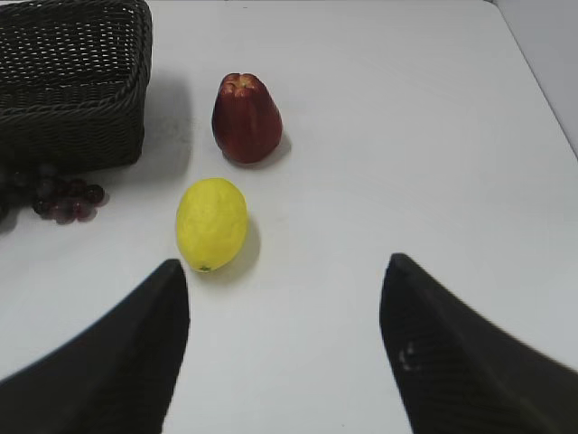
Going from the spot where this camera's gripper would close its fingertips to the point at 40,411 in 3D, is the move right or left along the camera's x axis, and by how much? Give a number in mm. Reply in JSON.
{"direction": "left", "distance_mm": 33}

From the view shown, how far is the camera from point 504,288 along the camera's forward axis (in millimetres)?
360

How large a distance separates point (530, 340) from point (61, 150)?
0.416 m

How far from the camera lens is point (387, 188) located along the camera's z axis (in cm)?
42.4

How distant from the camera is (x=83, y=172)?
441 millimetres

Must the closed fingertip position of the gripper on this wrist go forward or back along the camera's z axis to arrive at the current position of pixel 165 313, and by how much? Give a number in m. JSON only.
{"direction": "back", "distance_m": 0.021}

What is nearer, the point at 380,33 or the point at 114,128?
the point at 114,128

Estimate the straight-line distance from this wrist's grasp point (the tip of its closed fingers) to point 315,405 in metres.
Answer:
0.227

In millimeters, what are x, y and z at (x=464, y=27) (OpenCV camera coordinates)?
(222, -221, 571)

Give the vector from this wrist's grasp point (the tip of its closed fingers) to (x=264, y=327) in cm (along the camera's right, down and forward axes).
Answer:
(-2.0, 7.4, 22.7)

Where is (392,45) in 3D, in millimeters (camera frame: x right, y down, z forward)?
(126, -193, 555)

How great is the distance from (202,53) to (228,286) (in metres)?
0.324

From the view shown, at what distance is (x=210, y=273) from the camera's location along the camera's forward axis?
37.8cm

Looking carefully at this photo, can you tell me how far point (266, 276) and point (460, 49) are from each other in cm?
37.7

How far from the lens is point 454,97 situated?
1.626 feet

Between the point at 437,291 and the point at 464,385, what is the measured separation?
27 mm

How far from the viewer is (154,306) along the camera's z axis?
9.4 centimetres

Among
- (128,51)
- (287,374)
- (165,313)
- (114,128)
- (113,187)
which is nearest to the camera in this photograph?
(165,313)

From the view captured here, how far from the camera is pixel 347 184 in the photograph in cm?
42.9

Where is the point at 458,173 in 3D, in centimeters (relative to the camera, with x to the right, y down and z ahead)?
(16.3, -2.7, 43.3)

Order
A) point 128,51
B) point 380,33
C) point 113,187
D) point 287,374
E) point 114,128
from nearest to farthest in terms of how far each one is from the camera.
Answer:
point 287,374 < point 114,128 < point 113,187 < point 128,51 < point 380,33

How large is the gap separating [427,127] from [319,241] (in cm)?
18.3

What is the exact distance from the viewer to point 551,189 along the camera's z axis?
16.41 inches

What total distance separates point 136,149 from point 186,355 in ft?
0.685

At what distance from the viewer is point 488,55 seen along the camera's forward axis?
1.759 feet

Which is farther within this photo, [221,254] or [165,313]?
[221,254]

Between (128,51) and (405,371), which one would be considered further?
(128,51)
